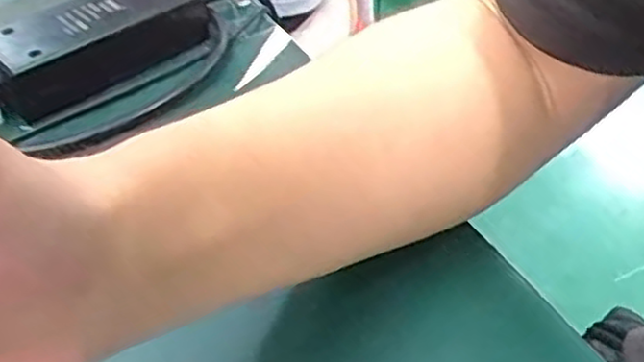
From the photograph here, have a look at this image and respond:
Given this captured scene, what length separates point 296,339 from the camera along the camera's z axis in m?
0.284

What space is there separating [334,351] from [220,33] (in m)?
0.233

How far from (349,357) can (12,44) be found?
0.830 feet

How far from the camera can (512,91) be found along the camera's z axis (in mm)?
310

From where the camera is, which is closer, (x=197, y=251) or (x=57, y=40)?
(x=197, y=251)

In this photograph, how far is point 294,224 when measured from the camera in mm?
241

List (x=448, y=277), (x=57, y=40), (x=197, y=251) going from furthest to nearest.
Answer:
(x=57, y=40)
(x=448, y=277)
(x=197, y=251)

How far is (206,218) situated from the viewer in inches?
8.31

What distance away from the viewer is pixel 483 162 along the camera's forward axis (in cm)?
30.2

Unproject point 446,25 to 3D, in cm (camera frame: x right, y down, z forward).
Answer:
(5.2, -6.6, 31.8)

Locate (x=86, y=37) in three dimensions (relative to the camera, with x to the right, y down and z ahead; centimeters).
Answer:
(-12.3, -7.5, 40.3)

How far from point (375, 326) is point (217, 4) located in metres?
0.256

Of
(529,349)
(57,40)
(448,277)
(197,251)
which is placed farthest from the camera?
(57,40)

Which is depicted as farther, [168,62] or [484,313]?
[168,62]

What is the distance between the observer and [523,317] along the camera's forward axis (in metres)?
0.284

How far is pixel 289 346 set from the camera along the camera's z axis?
28.2 cm

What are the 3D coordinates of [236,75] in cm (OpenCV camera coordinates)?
(-4.7, -5.8, 41.9)

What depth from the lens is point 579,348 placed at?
0.888 feet

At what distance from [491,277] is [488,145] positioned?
0.173ft

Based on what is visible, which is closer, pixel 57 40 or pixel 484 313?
pixel 484 313

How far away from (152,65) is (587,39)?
0.231m

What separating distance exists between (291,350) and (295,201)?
0.071 metres

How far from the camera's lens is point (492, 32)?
0.324m
